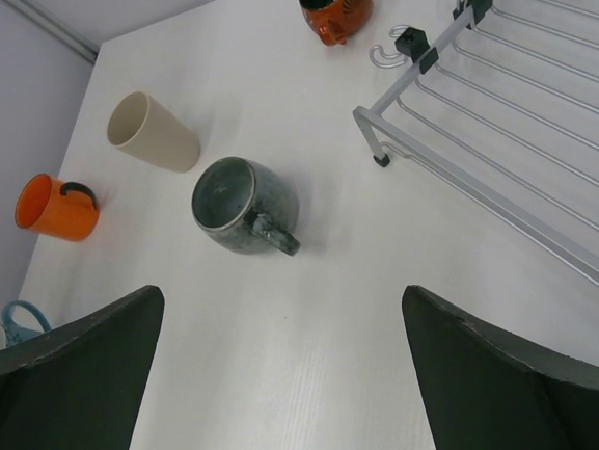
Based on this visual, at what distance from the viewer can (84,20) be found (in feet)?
2.562

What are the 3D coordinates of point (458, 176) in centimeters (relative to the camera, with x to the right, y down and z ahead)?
(11.4, -3.5, 29.4)

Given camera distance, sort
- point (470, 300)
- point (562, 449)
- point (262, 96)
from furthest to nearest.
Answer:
point (262, 96)
point (470, 300)
point (562, 449)

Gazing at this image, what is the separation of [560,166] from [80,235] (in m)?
0.640

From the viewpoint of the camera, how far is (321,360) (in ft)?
1.274

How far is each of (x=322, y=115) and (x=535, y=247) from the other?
0.270m

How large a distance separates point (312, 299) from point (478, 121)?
234 millimetres

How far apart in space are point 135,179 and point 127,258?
0.129 meters

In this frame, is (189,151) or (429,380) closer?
(429,380)

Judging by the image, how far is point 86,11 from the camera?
2.487 ft

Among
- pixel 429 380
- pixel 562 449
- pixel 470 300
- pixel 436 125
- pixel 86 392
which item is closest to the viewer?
pixel 562 449

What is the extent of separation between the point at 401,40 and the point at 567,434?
1.183ft

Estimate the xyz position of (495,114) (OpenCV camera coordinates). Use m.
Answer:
(0.182, -0.102, 0.383)

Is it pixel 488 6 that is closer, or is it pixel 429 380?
pixel 429 380

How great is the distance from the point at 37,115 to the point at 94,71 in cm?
14.1

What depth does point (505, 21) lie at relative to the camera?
0.409 metres

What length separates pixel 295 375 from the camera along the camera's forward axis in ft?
1.298

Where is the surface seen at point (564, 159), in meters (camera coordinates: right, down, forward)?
(0.220, -0.054, 0.342)

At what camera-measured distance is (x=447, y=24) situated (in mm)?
441

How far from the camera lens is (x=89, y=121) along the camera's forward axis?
2.489ft

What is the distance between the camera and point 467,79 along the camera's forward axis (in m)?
0.410

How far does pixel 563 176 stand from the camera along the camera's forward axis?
33.8 cm

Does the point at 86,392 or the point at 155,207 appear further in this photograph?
the point at 155,207
